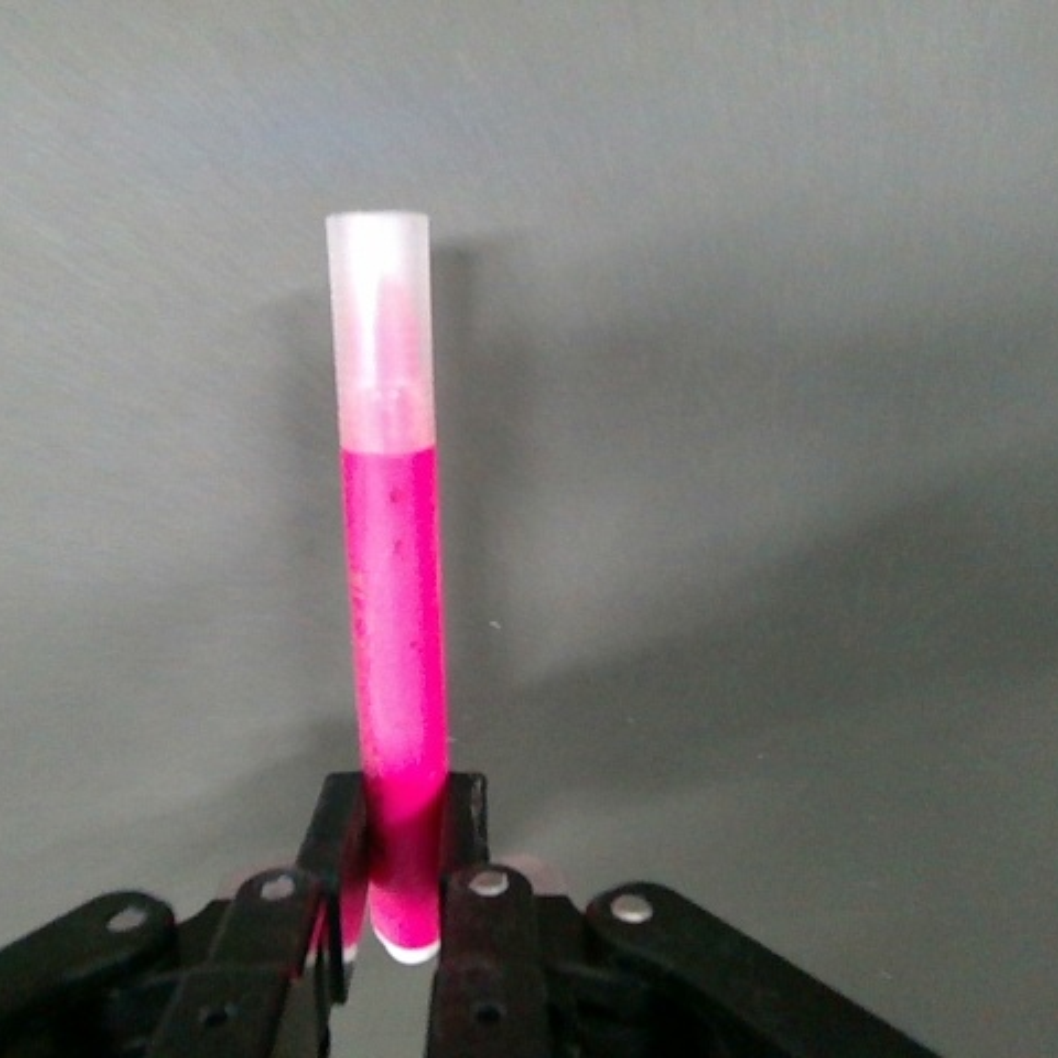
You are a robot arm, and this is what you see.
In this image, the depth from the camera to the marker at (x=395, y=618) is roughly 13 cm.
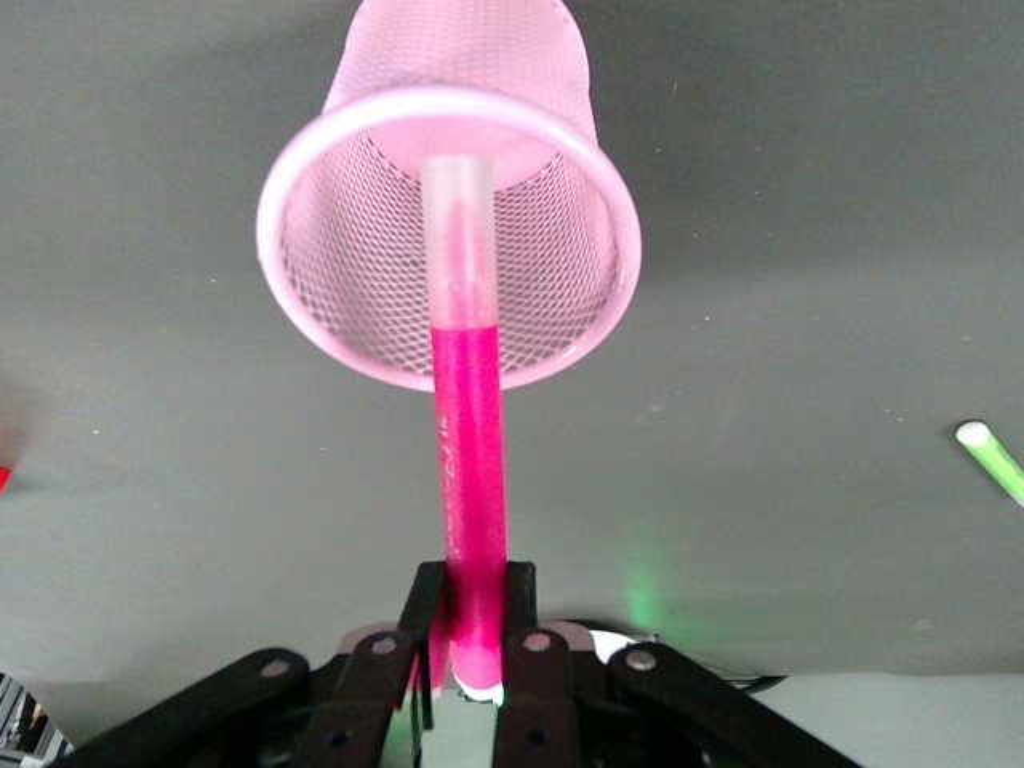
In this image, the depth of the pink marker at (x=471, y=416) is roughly 14 cm.
